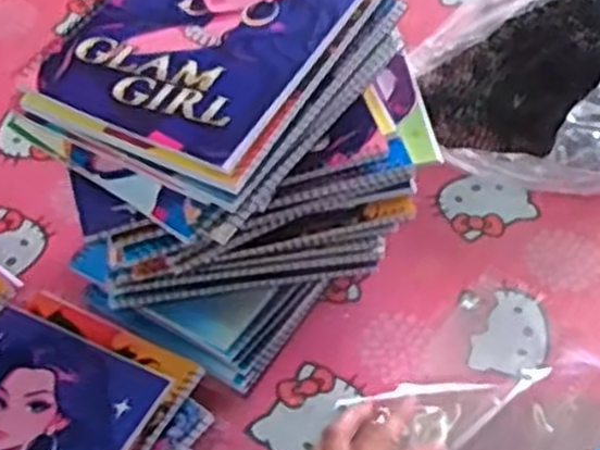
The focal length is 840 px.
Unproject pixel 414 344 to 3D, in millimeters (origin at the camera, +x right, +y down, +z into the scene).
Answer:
(92, 95, 654)

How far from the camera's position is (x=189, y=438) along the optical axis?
593 mm

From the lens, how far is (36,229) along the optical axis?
774mm

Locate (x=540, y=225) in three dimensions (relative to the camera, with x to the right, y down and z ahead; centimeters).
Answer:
(21.2, 0.0, 71.1)

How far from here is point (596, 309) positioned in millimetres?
654

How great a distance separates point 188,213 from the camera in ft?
1.638

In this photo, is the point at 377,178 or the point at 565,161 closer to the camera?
the point at 377,178

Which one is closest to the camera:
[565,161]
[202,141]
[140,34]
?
[202,141]

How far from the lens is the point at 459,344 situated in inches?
25.56

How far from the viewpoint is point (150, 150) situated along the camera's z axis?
0.498 meters

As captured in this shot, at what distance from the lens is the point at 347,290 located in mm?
696

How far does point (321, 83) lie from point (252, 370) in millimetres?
237

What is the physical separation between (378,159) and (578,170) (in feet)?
0.775

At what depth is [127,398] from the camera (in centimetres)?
59.4

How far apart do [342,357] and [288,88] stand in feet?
0.785

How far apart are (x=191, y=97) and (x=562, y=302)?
1.125 ft

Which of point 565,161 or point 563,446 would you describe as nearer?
point 563,446

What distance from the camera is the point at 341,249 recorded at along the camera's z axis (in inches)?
24.16

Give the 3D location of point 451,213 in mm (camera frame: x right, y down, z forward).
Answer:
(136, -10, 731)

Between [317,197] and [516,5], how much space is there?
36.3cm

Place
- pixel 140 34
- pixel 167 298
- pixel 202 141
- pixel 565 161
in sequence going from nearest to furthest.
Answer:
pixel 202 141
pixel 140 34
pixel 167 298
pixel 565 161

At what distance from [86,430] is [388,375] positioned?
21.7cm
